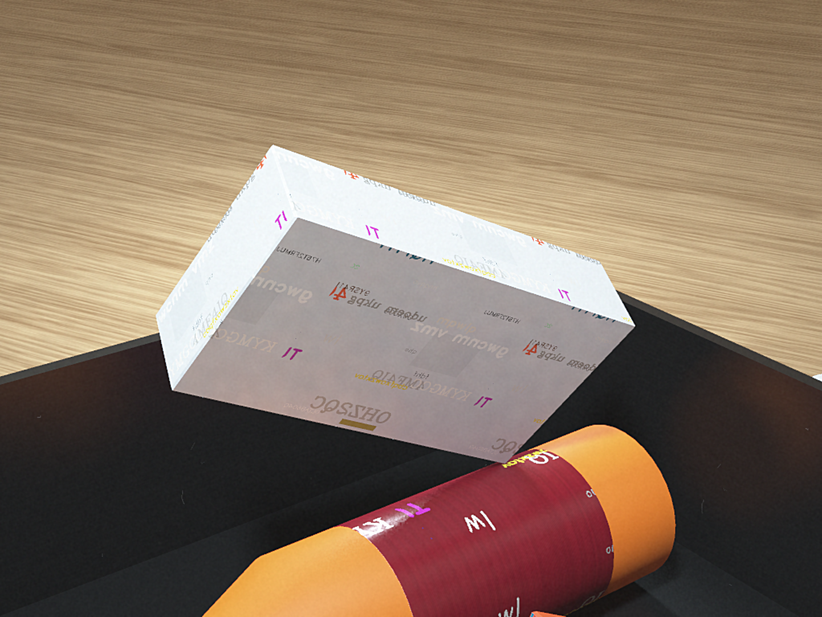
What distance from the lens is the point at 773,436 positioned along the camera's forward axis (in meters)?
0.617

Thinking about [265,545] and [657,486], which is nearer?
[657,486]

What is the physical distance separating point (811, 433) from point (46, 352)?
515 millimetres

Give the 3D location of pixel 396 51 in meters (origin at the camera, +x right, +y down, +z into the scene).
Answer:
(-0.018, -0.326, 1.700)

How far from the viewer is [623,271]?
3.382 feet

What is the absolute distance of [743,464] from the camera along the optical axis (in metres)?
0.637

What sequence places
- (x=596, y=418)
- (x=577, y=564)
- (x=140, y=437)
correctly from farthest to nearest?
(x=596, y=418)
(x=140, y=437)
(x=577, y=564)

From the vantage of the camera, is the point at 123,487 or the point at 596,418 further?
the point at 596,418

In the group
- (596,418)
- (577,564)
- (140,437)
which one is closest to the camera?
(577,564)

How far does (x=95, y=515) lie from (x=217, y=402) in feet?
0.259

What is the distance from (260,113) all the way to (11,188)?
0.318 meters

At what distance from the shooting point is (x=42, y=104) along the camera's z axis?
1.459 m

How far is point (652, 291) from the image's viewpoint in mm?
995

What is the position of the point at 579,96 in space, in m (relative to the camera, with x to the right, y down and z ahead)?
(0.190, -0.238, 1.505)

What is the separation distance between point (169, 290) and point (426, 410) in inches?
18.25

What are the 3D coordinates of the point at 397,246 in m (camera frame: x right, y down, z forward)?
(-0.005, -0.023, 0.497)

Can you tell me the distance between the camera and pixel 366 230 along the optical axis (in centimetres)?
49.2

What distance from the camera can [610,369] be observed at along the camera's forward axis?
2.286 ft

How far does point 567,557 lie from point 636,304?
0.485 feet

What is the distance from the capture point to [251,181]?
50.2cm

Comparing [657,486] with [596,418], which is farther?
[596,418]

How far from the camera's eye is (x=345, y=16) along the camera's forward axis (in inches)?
74.48

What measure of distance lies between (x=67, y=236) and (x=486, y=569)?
63.6cm
